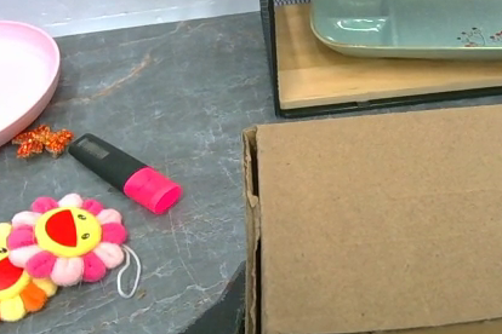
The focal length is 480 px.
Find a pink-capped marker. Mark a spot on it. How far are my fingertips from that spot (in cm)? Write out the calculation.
Where the fingertips would meet: at (271, 272), depth ≈ 14.9 cm
Pink-capped marker: at (118, 168), depth ≈ 34.0 cm
Forward = object depth - fingertip depth = 34.0 - 14.9 = 19.1 cm
Right of the fingertips ≈ -11.2 cm
Down from the fingertips ≈ -5.0 cm
Total distance = √(forward² + right² + down²) = √(19.1² + (-11.2)² + (-5.0)²) = 22.7 cm
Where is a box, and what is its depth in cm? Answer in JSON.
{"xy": [471, 235], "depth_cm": 8.5}
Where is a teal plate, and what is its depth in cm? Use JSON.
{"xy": [404, 12], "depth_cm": 42.5}
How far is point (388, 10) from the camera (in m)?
0.428
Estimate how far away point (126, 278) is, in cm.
30.0
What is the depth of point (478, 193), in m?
0.093
